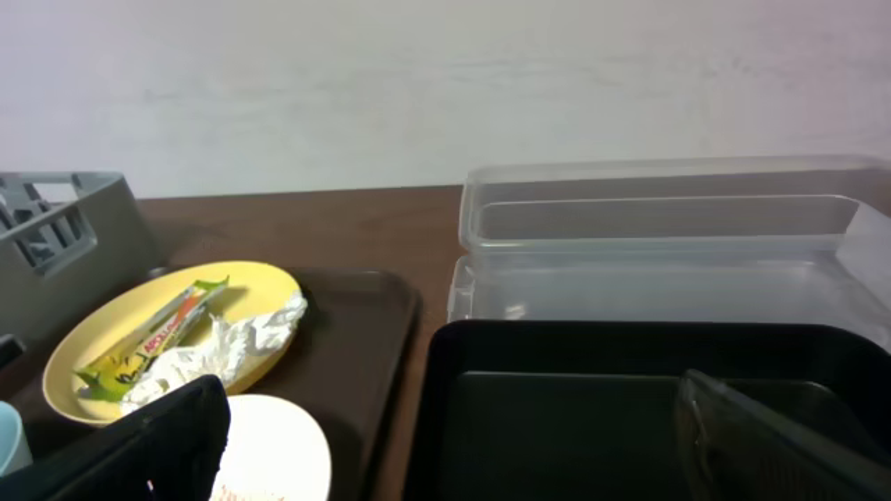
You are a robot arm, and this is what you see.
For the brown tray seen at (x=336, y=370) to end up at the black tray seen at (x=546, y=418), does it shift right or left?
[A] right
[B] left

[A]

The black tray seen at (x=546, y=418) is fixed in place; which horizontal direction should the round yellow plate seen at (x=258, y=292) be shifted to reach it?
[A] right
[B] left

[A]

quick one: in the image, would the brown tray seen at (x=336, y=370) go down or up to get to the round yellow plate seen at (x=258, y=292)?
[A] up
[B] down

[A]

As the frame is displayed, does the black tray seen at (x=546, y=418) sit down or up from the round yellow plate seen at (x=258, y=292)?
[A] up
[B] down

[B]

